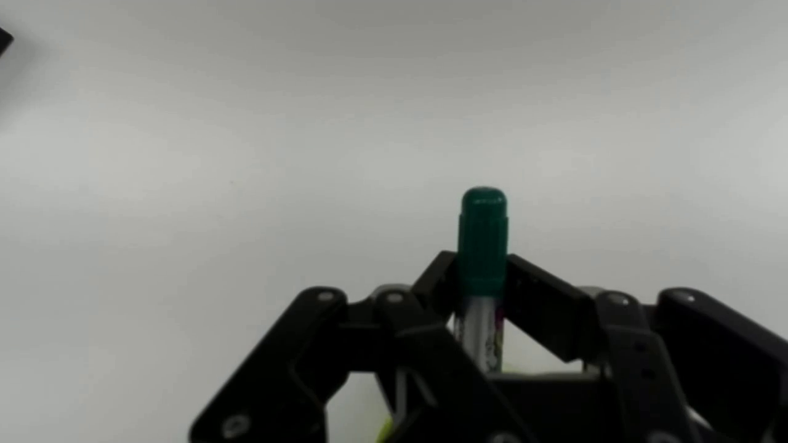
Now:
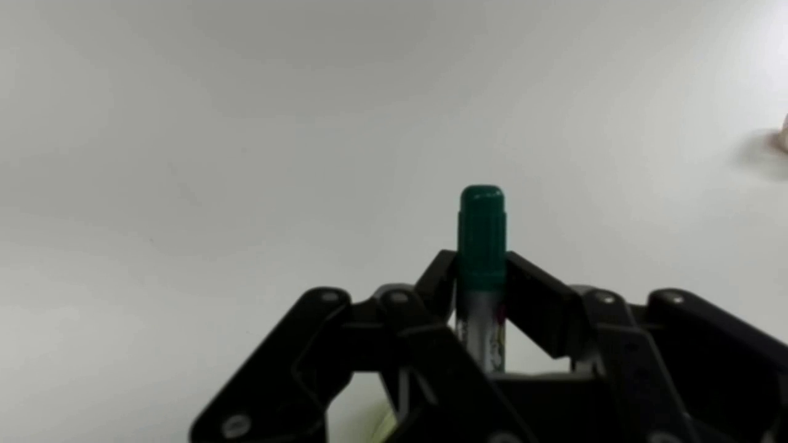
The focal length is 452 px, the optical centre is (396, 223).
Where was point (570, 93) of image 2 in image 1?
[680, 63]
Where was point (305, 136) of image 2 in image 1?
[377, 92]
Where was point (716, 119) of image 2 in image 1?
out of view
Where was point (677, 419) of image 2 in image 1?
on the gripper
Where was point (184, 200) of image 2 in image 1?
[261, 146]
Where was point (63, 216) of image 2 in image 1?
[162, 151]
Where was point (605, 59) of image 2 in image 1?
[736, 23]
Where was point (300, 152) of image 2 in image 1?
[371, 109]
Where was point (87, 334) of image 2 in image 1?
[175, 257]
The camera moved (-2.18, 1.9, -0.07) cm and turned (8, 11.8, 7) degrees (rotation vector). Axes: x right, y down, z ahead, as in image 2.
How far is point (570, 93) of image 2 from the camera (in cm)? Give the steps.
Same point in image 1: (680, 63)
Lens distortion: small
With the camera's turn undone = (680, 63) rotated by (-8, -11.8, -7) degrees = (541, 119)
Disparity in x = 541 - 570 = -29 px
Pixels from centre = 541 - 396 = 145 px
Depth = (focal length · move right - pixels from centre · move ahead) / disparity = (452 · (-2.18) - 145 · (-0.07)) / (-29) = (-985.36 - (-10.15)) / (-29) = -975.21 / (-29) = 33.6 cm
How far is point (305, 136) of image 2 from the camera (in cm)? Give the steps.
Same point in image 1: (377, 92)
Lens distortion: small
With the camera's turn undone = (377, 92) rotated by (-8, -11.8, -7) degrees = (271, 164)
Disparity in x = 271 - 305 = -34 px
Pixels from centre = 271 - 396 = -125 px
Depth = (focal length · move right - pixels from centre · move ahead) / disparity = (452 · (-2.18) - (-125) · (-0.07)) / (-34) = (-985.36 - 8.75) / (-34) = -994.11 / (-34) = 29.2 cm
